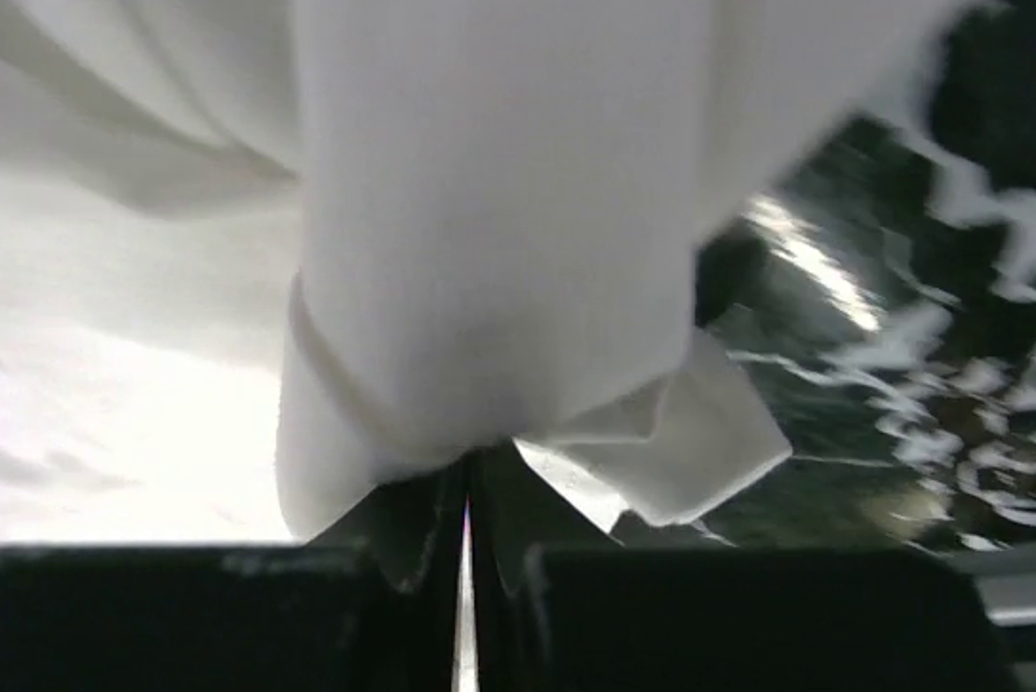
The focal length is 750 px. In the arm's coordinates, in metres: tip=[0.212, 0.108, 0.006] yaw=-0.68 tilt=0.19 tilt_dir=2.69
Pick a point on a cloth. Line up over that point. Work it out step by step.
Cloth: at (549, 61)
Spot straight below the gripper: (467, 408)
Error right in the picture ≈ 0.011 m
Error up in the picture ≈ 0.083 m
Picture right, in the arm's axes = (cos(yaw), sin(yaw)) = (cos(-0.68), sin(-0.68)) = (0.778, -0.629)
Picture up, in the arm's axes = (-sin(yaw), cos(yaw)) = (0.629, 0.778)
Move = error right * picture right + error up * picture up = 0.011 * (0.778, -0.629) + 0.083 * (0.629, 0.778) = (0.061, 0.058) m
Target = tip + move = (0.212, 0.108) + (0.061, 0.058) = (0.273, 0.166) m
Distance to move = sqrt(0.061^2 + 0.058^2) = 0.084 m
Lined up before moving (within 0.02 m)? 0.084 >= 0.02, so no
